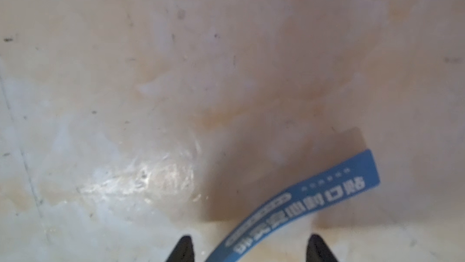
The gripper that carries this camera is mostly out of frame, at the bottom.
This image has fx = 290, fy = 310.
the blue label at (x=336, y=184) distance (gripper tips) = 3.8 centimetres
